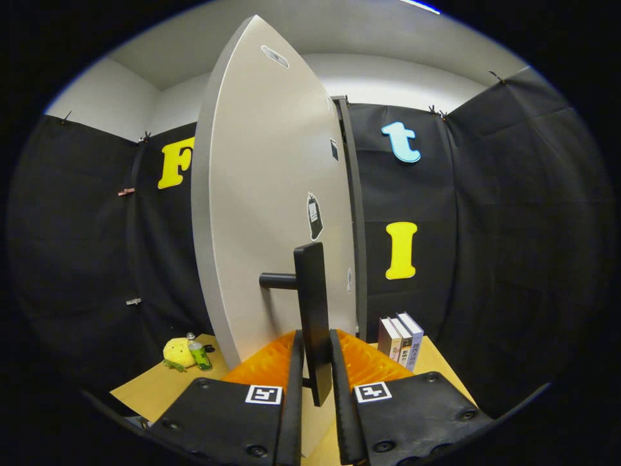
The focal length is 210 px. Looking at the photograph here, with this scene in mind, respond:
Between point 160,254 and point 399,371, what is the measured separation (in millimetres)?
1055

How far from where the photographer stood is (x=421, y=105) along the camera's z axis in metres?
0.841

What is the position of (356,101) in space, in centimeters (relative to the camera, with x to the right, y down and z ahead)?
(22.8, -78.1, 87.3)

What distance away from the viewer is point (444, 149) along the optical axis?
0.808 m

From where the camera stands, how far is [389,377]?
7.1 centimetres

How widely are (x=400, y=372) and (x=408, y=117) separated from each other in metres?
1.146

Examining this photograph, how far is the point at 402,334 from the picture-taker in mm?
449

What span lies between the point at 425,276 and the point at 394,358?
1.665 ft

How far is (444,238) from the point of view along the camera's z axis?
2.677ft

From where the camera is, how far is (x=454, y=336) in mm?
733

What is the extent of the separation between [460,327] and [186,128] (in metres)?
1.770

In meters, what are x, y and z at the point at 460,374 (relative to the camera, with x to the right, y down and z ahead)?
(0.746, 0.795, 0.602)

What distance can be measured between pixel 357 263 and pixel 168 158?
1.053 metres

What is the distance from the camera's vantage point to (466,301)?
72.2 cm

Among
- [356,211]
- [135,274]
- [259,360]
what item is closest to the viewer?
[259,360]

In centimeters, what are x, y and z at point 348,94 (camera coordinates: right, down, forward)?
(19.6, -84.7, 87.9)

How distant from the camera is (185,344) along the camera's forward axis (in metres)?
0.559

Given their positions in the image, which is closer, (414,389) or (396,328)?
(414,389)

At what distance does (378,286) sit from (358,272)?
538 millimetres

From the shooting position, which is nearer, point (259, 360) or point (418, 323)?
point (259, 360)

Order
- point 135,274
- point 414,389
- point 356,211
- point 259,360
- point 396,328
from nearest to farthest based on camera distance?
1. point 414,389
2. point 259,360
3. point 356,211
4. point 396,328
5. point 135,274

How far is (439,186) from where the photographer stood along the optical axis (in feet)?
2.670
